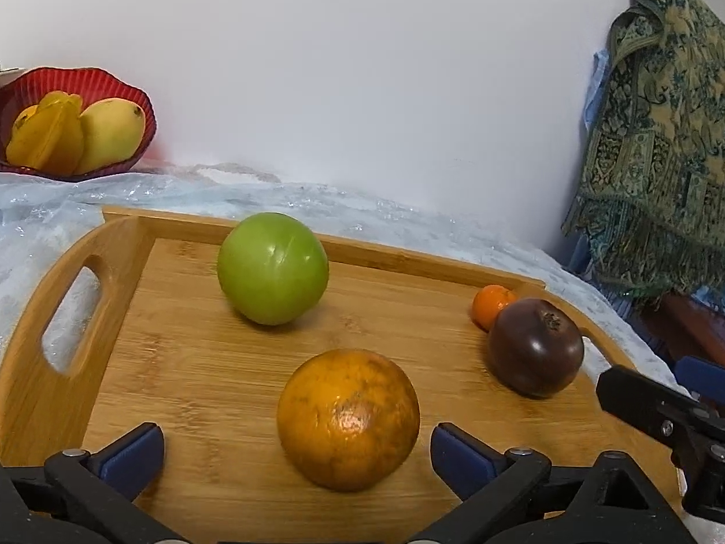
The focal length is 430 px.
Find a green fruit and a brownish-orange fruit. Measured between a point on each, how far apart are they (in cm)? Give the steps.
Green fruit: at (272, 266), depth ≈ 21.3 cm
Brownish-orange fruit: at (348, 417), depth ≈ 14.4 cm
Gap across the image ≈ 6.7 cm
Depth gap = 21.3 − 14.4 = 6.9 cm
Distance = √(gap across the image² + depth gap²) = √(6.7² + 6.9²) = 9.6 cm
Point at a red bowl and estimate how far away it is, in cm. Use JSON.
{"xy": [92, 83], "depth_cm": 46.2}
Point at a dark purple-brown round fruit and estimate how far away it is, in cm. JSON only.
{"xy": [535, 344], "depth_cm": 22.6}
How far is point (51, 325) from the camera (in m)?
0.204
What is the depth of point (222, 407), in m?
0.190
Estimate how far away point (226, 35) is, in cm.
50.0
